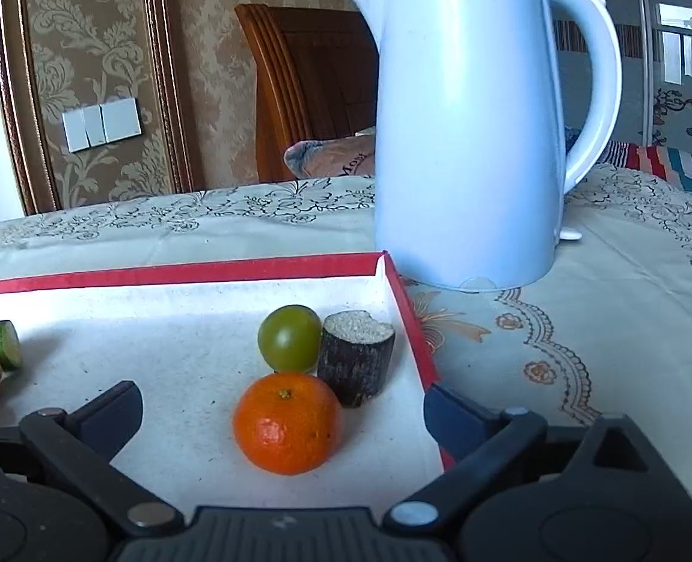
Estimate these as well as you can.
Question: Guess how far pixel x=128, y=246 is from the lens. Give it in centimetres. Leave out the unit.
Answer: 40.1

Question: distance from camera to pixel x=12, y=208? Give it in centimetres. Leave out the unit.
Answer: 74.1

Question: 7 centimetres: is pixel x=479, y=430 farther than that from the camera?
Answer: Yes.

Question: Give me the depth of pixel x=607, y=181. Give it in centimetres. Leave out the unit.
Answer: 53.8

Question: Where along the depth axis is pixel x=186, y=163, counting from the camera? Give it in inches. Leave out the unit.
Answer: 39.8

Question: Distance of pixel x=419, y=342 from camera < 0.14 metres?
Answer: No.

